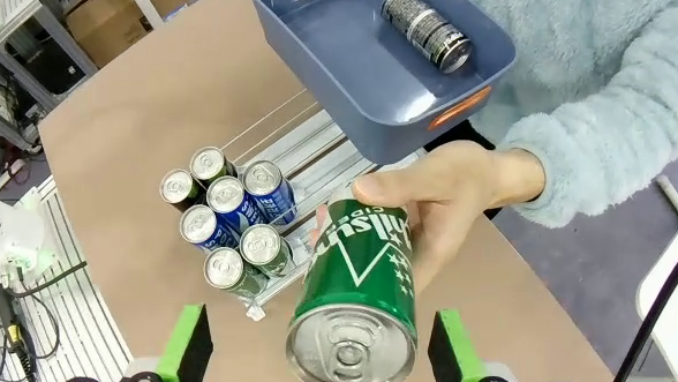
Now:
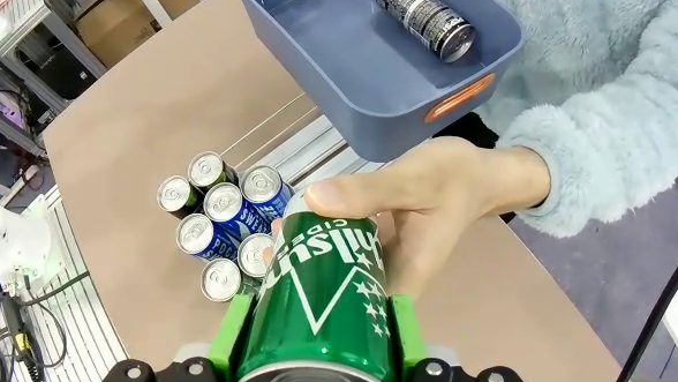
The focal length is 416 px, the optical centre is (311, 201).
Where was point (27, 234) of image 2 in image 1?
[21, 226]
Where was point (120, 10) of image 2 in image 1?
[110, 6]
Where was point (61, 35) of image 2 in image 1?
[52, 29]
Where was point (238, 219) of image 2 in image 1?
[239, 211]
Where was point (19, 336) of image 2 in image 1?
[11, 327]
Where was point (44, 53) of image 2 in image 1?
[32, 47]
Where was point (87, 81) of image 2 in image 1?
[75, 76]
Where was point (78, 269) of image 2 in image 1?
[72, 261]
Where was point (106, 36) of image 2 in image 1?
[95, 31]
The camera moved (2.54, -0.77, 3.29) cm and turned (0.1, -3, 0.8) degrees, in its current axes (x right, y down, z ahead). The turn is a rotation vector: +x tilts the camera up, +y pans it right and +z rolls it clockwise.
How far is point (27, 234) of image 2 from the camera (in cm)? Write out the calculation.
In image 1: (21, 226)
Lens distortion: too large to triangulate
Depth ≈ 79.5 cm
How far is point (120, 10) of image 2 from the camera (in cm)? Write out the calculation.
In image 1: (110, 6)
Lens distortion: too large to triangulate
Depth ≈ 170.3 cm
